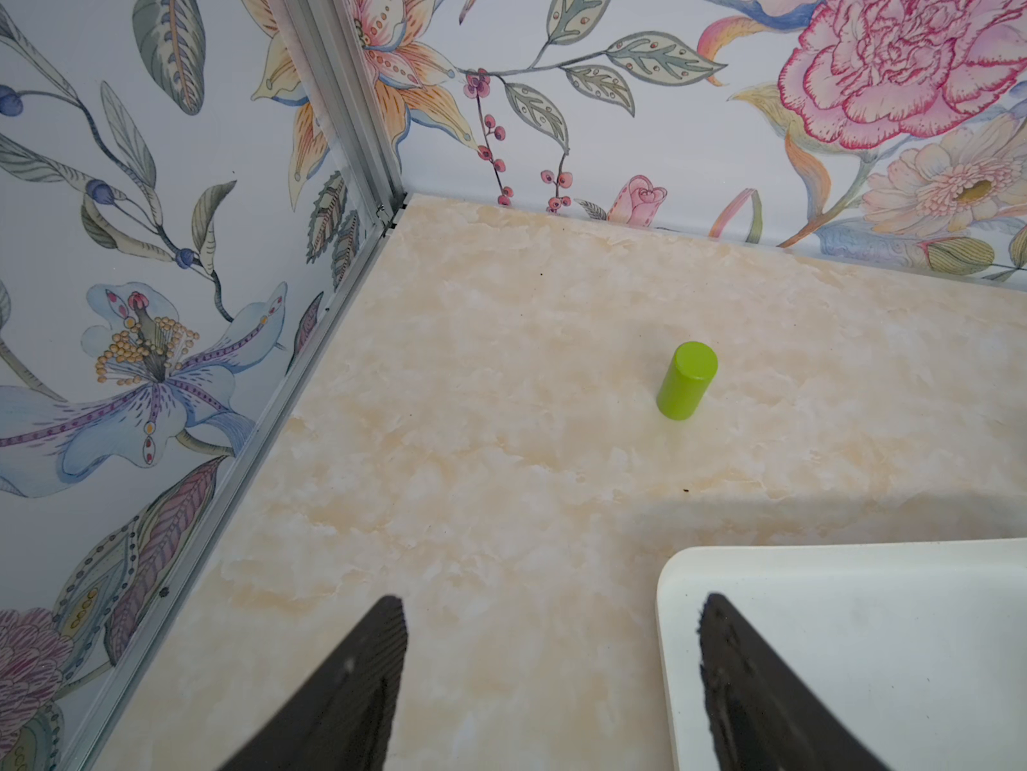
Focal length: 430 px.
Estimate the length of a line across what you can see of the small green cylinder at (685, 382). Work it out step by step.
Physical size: about 6.0 cm
Endpoints: (668, 417), (704, 344)
Size in the image = sqrt((704 - 668)^2 + (417 - 344)^2) = 81 px
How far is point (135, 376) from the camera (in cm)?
27.5
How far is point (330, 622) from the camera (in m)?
0.261
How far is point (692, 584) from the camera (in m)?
0.271
